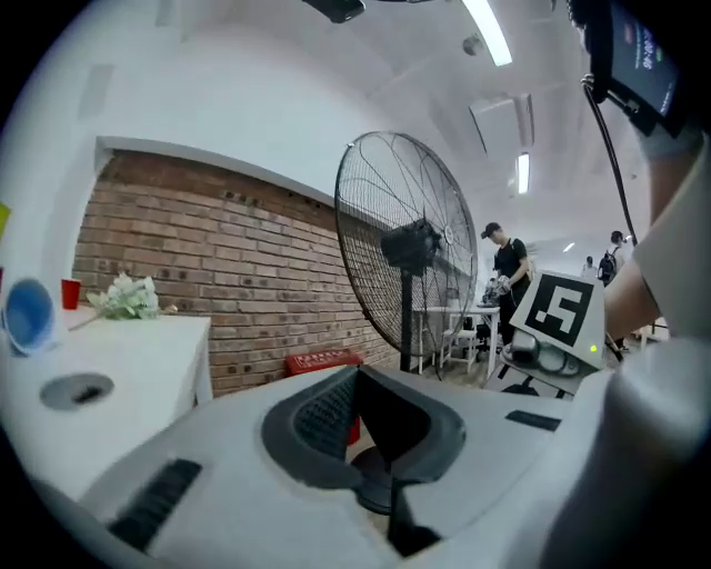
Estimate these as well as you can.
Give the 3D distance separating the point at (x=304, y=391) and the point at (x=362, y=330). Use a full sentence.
A straight line from the point at (x=304, y=391) to the point at (x=362, y=330) would be 1.150 metres long.
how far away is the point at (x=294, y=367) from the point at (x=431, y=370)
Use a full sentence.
The point at (x=431, y=370) and the point at (x=294, y=367) sit about 1.681 metres from each other.
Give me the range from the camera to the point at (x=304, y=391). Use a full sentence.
The camera is separated from the point at (x=304, y=391) by 0.072 metres.
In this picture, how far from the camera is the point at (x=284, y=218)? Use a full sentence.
From where the picture was taken, the point at (x=284, y=218) is about 0.856 metres away.
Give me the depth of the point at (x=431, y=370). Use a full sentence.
Relative to the camera, the point at (x=431, y=370) sits at a depth of 1.723 metres.
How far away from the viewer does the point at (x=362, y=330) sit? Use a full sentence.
The distance between the camera and the point at (x=362, y=330) comes out to 1.184 metres.
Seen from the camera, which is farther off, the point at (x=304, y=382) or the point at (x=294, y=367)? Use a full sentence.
Of the point at (x=304, y=382) and the point at (x=294, y=367), the one farther from the camera is the point at (x=294, y=367).
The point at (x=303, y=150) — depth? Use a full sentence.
The z-distance from the camera to the point at (x=303, y=150) is 0.773 metres.
